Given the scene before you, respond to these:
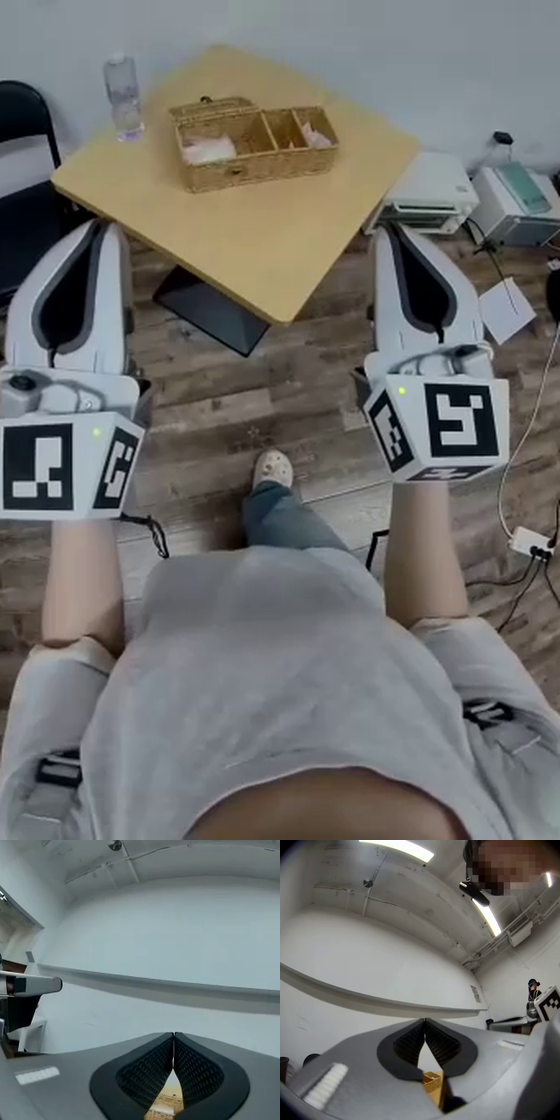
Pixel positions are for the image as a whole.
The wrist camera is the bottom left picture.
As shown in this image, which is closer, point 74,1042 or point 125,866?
point 74,1042

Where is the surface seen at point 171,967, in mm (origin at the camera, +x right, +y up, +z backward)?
(241, 99, -973)

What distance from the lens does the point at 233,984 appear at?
2.355 feet

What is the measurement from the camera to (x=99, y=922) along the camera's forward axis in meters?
1.679

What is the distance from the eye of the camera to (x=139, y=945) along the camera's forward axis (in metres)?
1.200

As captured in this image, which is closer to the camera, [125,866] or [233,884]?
[233,884]

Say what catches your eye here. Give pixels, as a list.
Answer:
- box (163, 1105)

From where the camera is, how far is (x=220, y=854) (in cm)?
93.8

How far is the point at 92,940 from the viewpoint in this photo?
5.091ft

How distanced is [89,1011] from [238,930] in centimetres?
163.1

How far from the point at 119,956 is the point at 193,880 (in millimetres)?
1371

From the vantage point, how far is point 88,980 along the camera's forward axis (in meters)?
1.542

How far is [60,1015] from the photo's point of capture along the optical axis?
155.2 centimetres

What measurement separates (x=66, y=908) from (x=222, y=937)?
2973 mm

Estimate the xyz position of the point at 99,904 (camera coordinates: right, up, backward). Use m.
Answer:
(-0.713, 1.185, -1.939)

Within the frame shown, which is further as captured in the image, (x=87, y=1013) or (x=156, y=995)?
(x=87, y=1013)

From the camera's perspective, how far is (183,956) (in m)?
0.963

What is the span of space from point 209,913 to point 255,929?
46.4 cm
